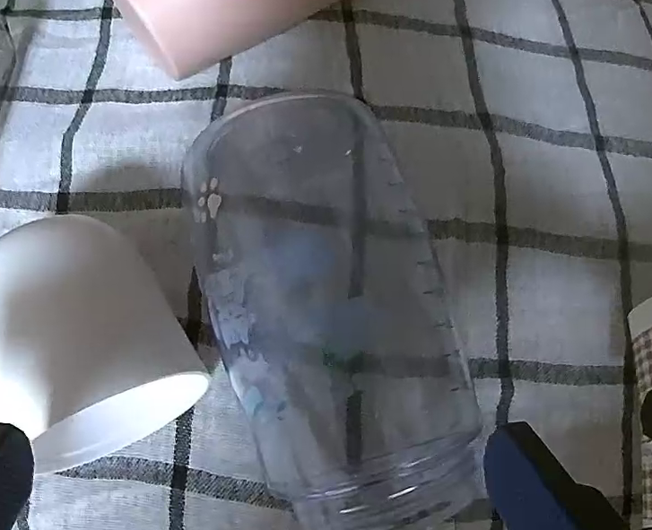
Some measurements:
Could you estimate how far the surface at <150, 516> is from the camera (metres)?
0.174 m
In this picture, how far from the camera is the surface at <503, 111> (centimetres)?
23.1 cm
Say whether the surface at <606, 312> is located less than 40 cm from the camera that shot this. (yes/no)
yes
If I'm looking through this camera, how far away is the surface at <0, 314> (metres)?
0.133 m
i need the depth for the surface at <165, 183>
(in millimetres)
211 mm
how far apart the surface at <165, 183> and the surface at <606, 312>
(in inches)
7.4 in
